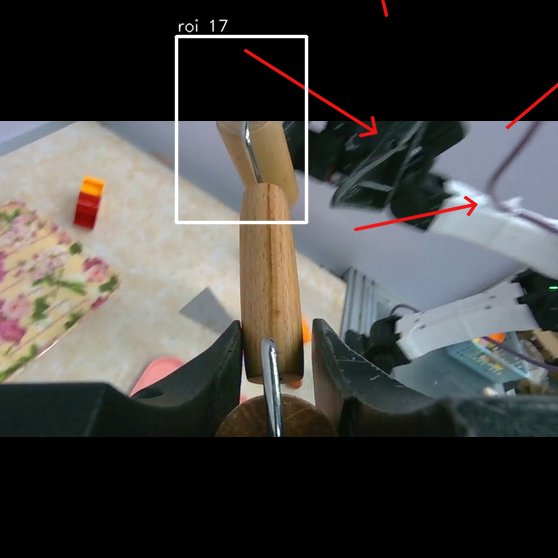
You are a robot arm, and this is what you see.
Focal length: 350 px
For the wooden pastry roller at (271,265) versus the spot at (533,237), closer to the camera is the wooden pastry roller at (271,265).
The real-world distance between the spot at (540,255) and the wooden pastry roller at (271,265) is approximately 17.6 inches.
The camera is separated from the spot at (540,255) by 17.1 inches.
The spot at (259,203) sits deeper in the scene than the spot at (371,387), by 3.1 inches.
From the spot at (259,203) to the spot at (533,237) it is 16.6 inches.
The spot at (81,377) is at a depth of 17.8 inches.
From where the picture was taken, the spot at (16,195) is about 21.9 inches away.
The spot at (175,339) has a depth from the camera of 21.8 inches.
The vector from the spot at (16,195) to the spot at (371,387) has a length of 26.4 inches.
